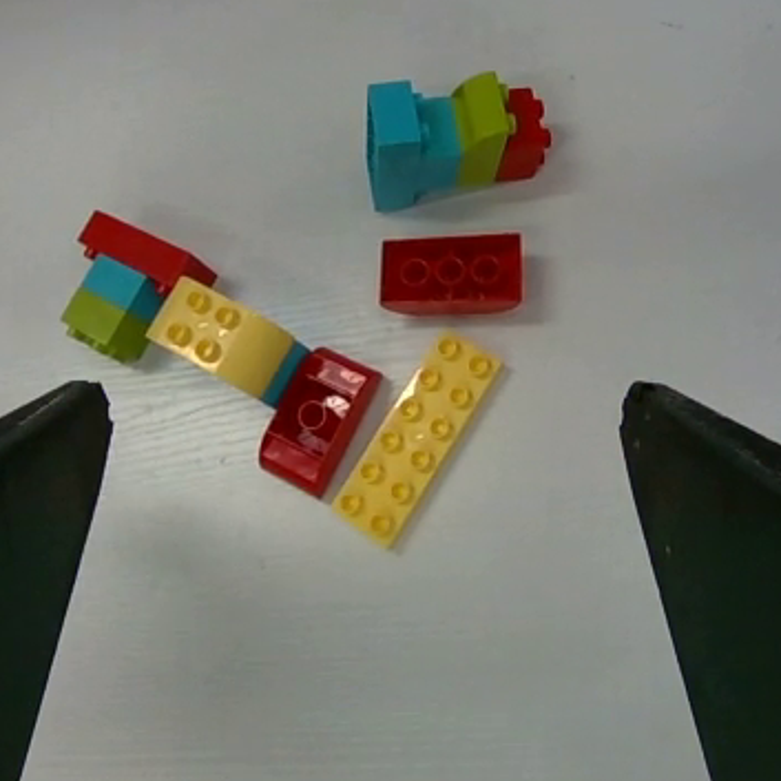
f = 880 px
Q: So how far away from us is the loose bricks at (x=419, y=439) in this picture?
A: 37.7 centimetres
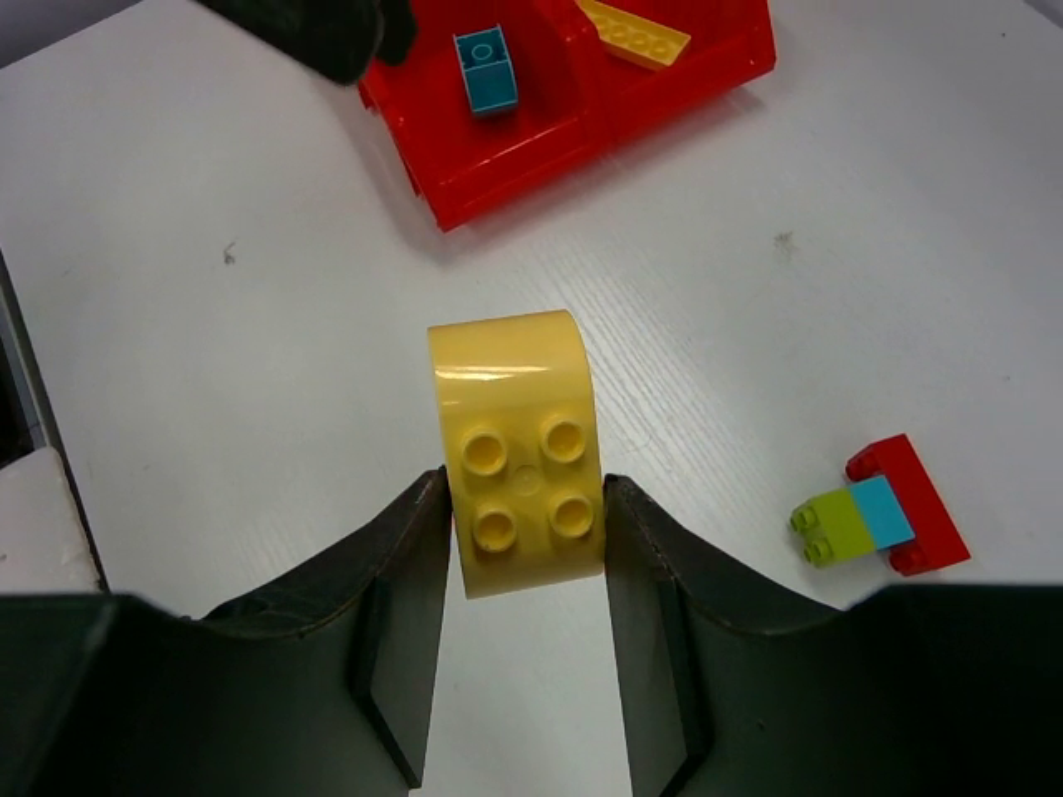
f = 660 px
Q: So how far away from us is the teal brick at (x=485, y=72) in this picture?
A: 41.1 centimetres
